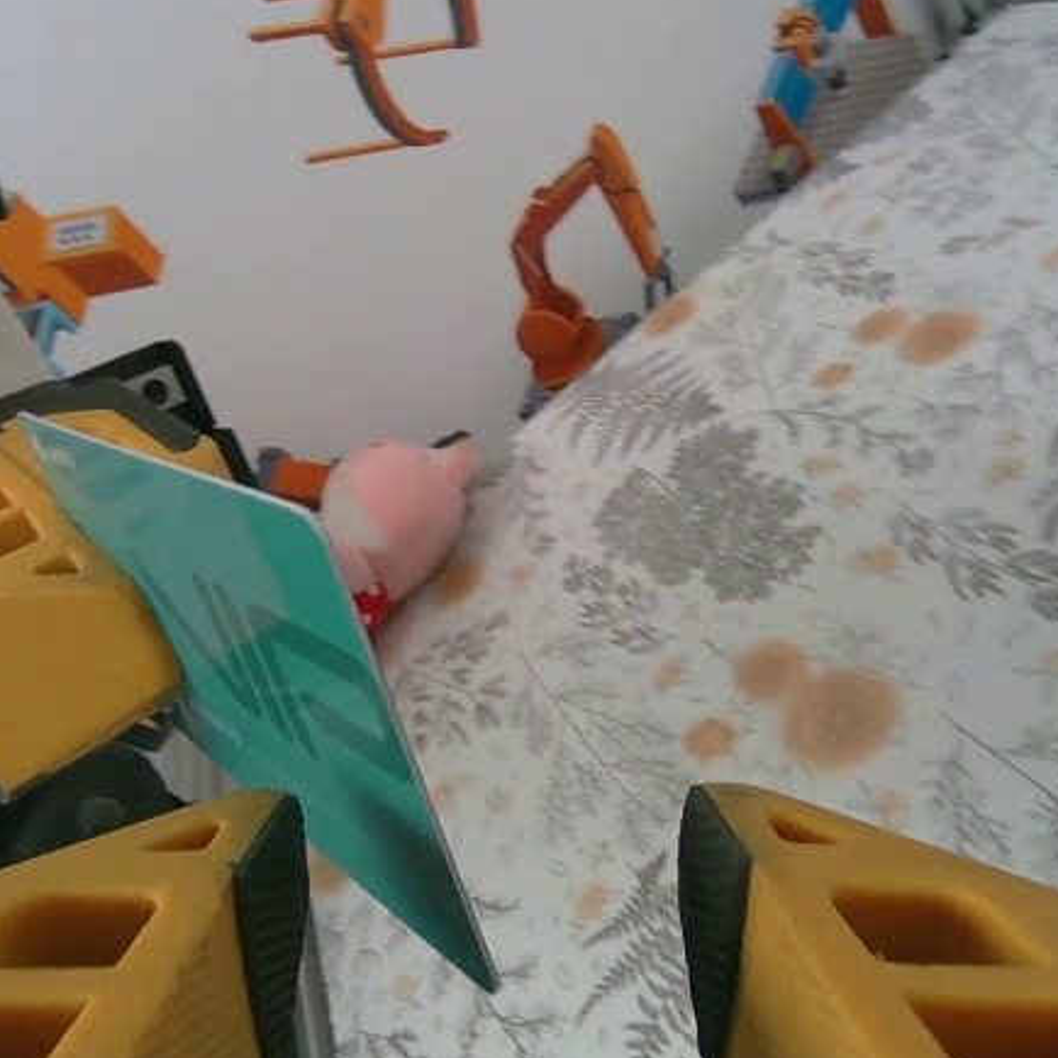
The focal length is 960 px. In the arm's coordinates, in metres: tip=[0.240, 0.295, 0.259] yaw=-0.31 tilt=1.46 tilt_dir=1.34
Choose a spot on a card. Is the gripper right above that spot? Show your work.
Card: pixel (276, 683)
Going straight down, the gripper lands at: (493, 835)
Gap right in the image ≈ -0.013 m
Gap up in the image ≈ 0.012 m
Image right, in the arm's axes = (cos(yaw), sin(yaw)) = (cos(-0.31), sin(-0.31)) = (0.952, -0.305)
Image up, in the arm's axes = (-sin(yaw), cos(yaw)) = (0.305, 0.952)
Move = gap right · image right + gap up · image up = -0.013 · (0.952, -0.305) + 0.012 · (0.305, 0.952) = (-0.009, 0.015) m
Target = tip + move = (0.240, 0.295) + (-0.009, 0.015) = (0.231, 0.310) m
Length of the move = √((-0.009)² + 0.015²) = 0.017 m
Lined up (within 0.02 m)? 0.017 < 0.02, so yes
